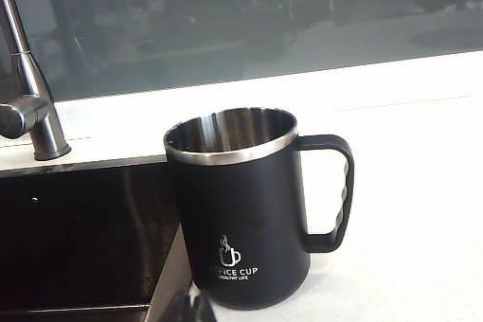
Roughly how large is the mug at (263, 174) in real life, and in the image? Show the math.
Physical span ~ 12.6 cm
Endpoints: (249, 108), (289, 295)
Span in the image = sqrt((289 - 249)**2 + (295 - 108)**2) = 191 px
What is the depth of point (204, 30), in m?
0.594
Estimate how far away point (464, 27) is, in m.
0.563
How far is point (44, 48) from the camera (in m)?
0.621
